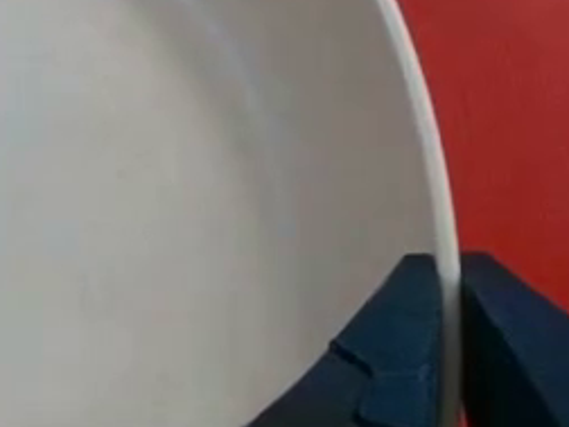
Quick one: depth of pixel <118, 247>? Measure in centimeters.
15.0 cm.

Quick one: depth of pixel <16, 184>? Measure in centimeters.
15.8 cm.

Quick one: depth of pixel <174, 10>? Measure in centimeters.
14.4 cm.

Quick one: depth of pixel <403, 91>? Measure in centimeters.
11.0 cm.

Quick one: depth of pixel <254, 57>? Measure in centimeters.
13.6 cm.

